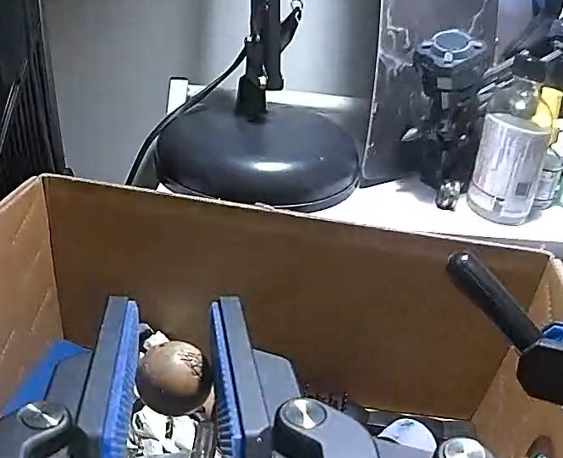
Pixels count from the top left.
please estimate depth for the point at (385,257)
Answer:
31.1 cm
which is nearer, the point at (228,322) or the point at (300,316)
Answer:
The point at (228,322)
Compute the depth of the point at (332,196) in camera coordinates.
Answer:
34.8 cm
